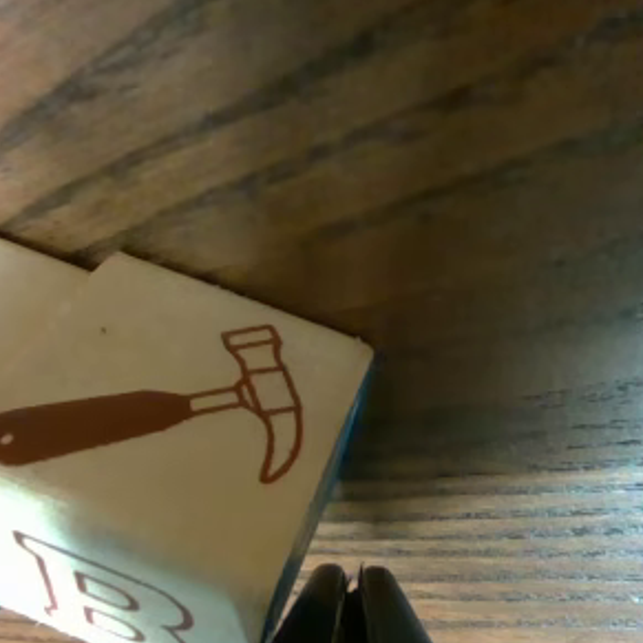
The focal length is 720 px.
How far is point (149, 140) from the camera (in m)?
0.067
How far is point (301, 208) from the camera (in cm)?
6.7
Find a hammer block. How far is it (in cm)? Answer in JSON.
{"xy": [166, 425], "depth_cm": 6.7}
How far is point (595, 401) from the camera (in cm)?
7.2
